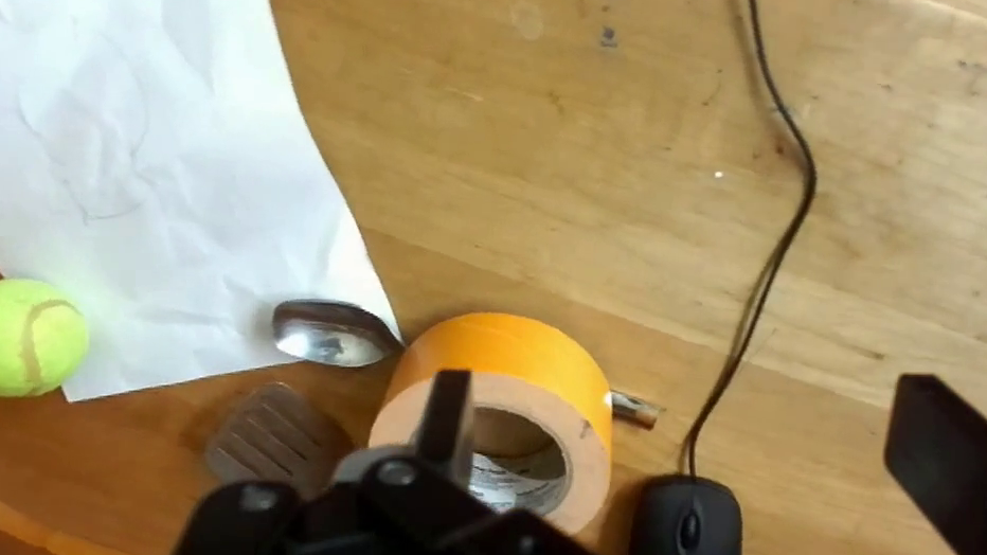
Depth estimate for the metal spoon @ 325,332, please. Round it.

40 cm, roughly.

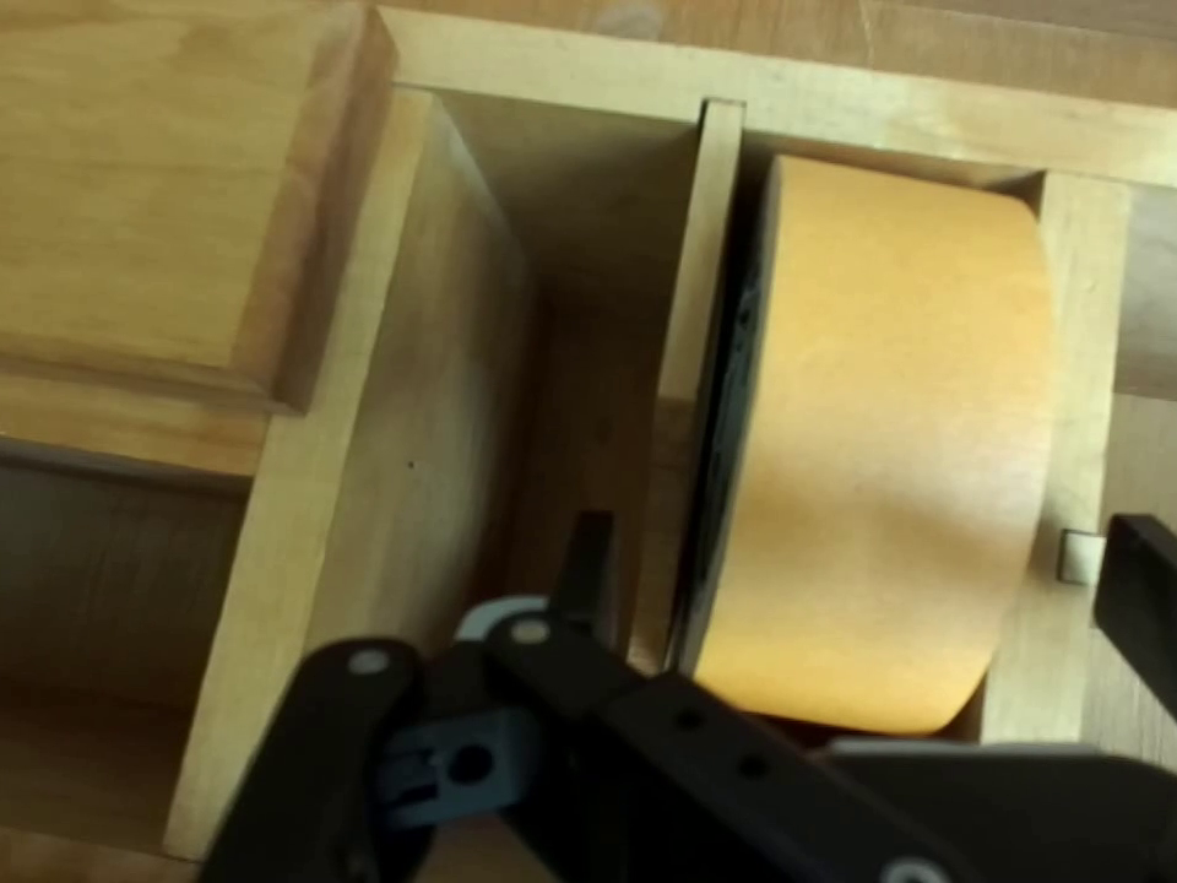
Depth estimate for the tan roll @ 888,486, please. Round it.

15 cm, roughly.

